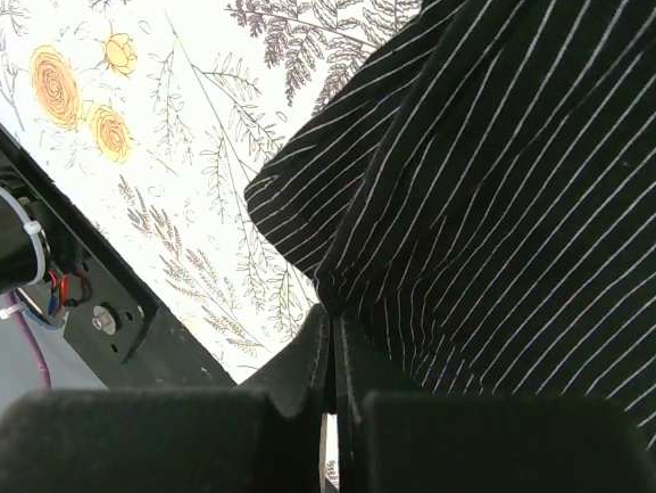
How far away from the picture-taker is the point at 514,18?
0.112 meters

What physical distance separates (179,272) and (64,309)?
5.20 inches

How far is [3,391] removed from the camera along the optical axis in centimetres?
44.8

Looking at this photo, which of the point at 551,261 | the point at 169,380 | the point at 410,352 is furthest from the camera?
the point at 169,380

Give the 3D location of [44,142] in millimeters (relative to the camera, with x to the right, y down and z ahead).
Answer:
(-154, -56, 246)

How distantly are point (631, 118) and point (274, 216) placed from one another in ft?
0.389

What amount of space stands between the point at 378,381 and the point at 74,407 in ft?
0.187

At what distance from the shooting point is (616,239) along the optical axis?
0.399 feet

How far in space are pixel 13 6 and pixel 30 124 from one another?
0.058 m

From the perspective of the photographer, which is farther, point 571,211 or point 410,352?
point 410,352

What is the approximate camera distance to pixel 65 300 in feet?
0.954

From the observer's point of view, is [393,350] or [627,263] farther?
[393,350]

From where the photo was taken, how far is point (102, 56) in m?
0.198

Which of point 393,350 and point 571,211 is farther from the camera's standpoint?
point 393,350

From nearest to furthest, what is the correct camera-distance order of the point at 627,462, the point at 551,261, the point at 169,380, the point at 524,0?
the point at 627,462
the point at 524,0
the point at 551,261
the point at 169,380

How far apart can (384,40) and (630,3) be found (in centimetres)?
6.2

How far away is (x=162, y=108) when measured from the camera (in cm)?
19.1

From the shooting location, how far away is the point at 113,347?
0.286 metres

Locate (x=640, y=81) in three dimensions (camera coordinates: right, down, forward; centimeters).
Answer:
(7.6, -4.0, 10.6)

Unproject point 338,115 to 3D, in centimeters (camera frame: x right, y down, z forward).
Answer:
(0.3, -4.4, 15.0)

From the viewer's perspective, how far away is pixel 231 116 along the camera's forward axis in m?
0.174

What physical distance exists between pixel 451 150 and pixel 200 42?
0.342ft

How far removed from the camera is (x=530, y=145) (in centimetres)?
12.3
